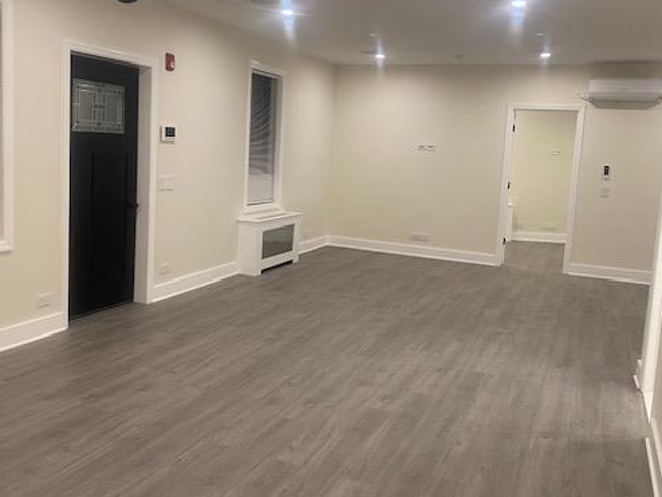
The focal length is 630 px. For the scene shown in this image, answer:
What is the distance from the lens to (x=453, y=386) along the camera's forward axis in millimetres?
4139

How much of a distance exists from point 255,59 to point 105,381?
4357 mm

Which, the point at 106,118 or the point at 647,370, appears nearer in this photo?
the point at 647,370

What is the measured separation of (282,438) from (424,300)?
3413 millimetres

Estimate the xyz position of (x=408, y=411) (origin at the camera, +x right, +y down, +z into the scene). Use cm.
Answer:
(44, 94, 369)

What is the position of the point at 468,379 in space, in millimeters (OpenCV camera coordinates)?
(904, 867, 4271)

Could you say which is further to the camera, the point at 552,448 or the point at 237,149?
the point at 237,149

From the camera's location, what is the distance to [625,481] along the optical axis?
3061mm

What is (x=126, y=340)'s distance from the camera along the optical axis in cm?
458

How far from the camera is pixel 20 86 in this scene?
410cm

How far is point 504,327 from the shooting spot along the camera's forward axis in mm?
5616

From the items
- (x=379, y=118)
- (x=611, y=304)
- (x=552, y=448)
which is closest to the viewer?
(x=552, y=448)

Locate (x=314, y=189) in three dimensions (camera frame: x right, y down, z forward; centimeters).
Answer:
(-24, -84, 899)

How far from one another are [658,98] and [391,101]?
3301mm

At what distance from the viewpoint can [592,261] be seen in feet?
26.9

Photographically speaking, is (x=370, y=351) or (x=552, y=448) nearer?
(x=552, y=448)

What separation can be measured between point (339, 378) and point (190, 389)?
0.96m

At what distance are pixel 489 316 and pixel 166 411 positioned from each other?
11.3 ft

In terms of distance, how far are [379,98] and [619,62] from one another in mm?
3063

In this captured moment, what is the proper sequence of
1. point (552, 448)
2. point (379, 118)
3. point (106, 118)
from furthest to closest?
point (379, 118) > point (106, 118) > point (552, 448)

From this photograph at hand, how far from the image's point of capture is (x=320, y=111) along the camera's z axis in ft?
29.2

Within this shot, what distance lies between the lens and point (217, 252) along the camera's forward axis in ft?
21.9

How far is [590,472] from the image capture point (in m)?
3.12
